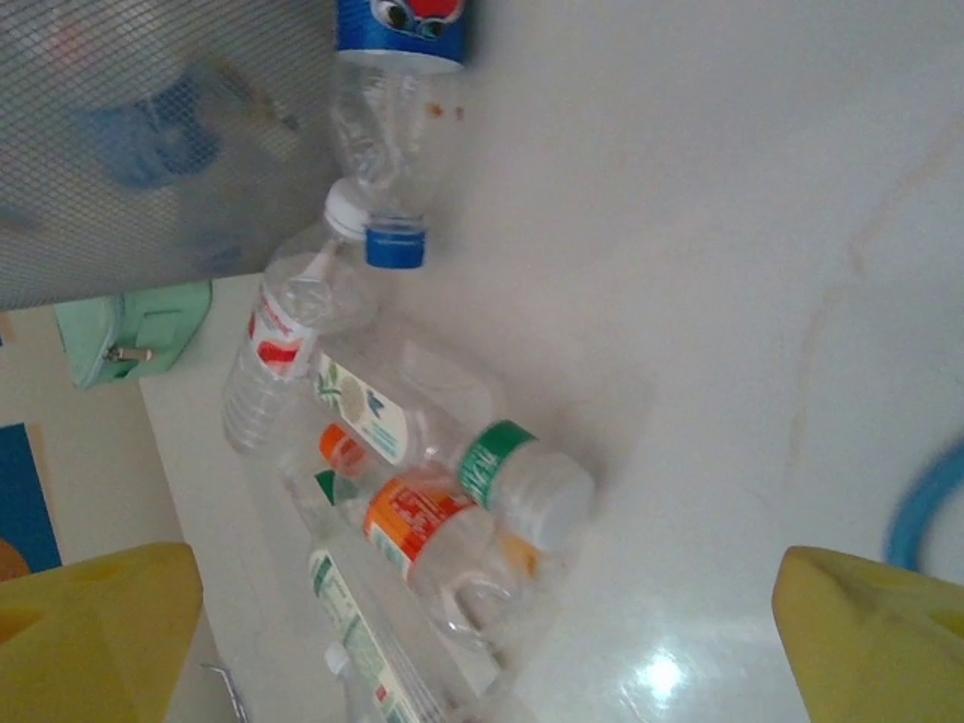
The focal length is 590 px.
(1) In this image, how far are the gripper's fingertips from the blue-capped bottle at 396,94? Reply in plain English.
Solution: The separation between the fingertips and the blue-capped bottle at 396,94 measures 22.0 centimeters.
